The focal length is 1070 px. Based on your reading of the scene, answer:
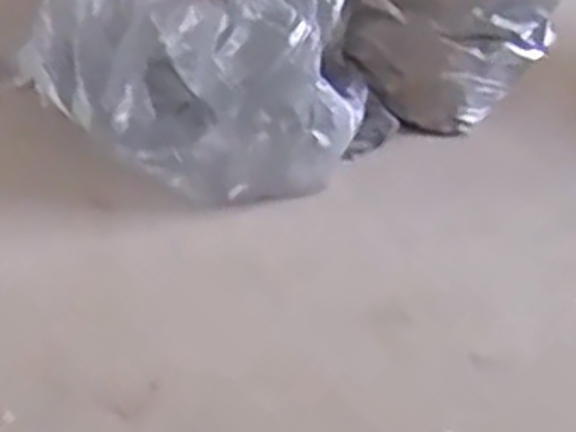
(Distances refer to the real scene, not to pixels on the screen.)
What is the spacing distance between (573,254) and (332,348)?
1.203 ft

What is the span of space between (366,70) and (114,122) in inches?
15.20

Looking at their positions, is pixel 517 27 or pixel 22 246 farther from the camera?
pixel 517 27

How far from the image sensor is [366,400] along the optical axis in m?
1.085

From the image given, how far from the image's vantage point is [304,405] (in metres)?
1.083

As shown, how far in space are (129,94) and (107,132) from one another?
5.7 cm

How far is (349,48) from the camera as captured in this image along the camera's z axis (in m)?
1.492

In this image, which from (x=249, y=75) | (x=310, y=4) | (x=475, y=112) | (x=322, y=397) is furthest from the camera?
(x=475, y=112)

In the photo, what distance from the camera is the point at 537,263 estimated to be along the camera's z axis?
1307 mm

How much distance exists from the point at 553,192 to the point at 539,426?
428 millimetres

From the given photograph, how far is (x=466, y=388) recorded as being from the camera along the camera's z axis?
1.107m

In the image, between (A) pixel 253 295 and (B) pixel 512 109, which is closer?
(A) pixel 253 295

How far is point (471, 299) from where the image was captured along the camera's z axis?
1.263 metres

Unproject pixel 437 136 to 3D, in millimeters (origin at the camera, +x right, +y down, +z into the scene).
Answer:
(206, -111, 1495)

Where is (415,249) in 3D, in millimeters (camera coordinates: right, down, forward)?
(154, 40, 1319)

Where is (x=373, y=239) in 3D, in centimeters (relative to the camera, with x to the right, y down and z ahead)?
(10.3, 2.8, 132.1)

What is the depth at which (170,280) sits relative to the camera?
1.227m

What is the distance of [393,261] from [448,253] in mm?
80

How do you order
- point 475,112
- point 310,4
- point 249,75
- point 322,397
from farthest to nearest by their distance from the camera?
point 475,112 > point 310,4 > point 249,75 > point 322,397

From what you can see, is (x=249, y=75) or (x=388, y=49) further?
(x=388, y=49)

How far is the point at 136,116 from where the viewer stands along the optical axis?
1.321 m

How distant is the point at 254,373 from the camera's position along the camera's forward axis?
111.6cm

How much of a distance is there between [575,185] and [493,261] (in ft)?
0.757
